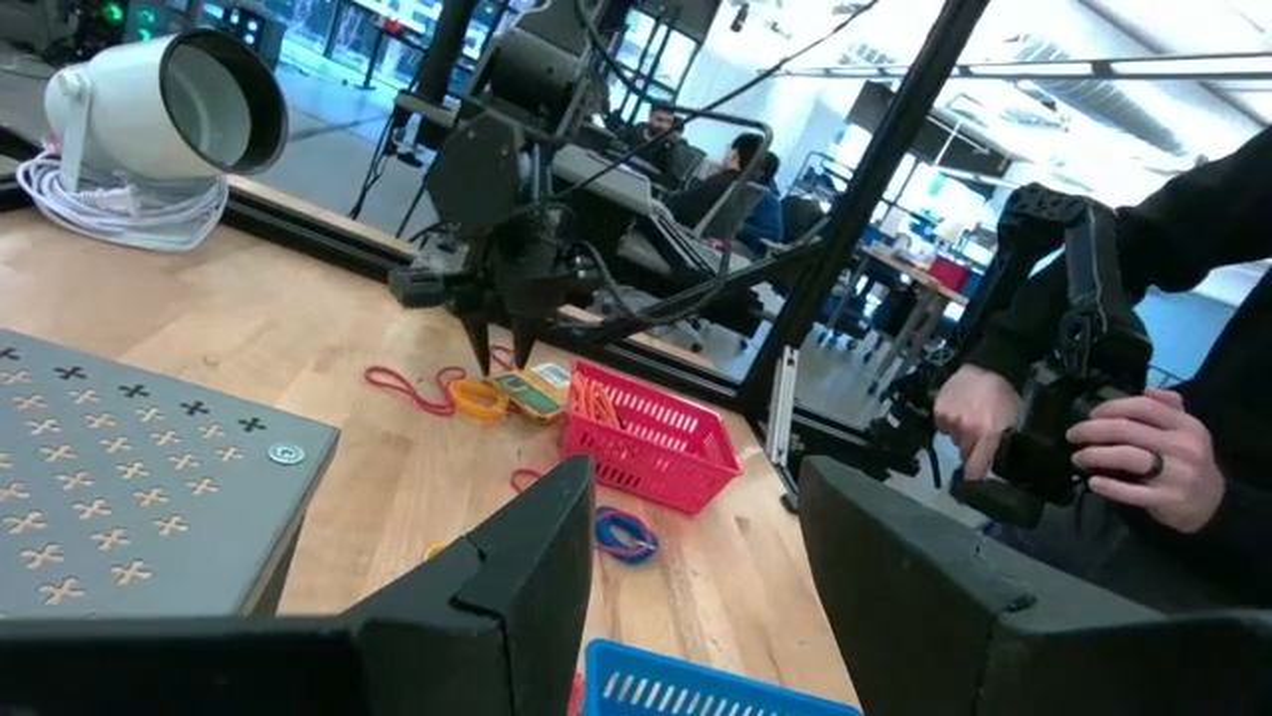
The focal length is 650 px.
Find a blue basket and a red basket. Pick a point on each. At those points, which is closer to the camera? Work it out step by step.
Blue basket: pixel (642, 683), depth ≈ 29.9 cm
Red basket: pixel (664, 458), depth ≈ 50.9 cm
Compare the depths: 29.9 < 50.9
Answer: blue basket
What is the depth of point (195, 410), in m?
0.190
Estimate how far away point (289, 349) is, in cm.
50.3
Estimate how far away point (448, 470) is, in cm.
45.5
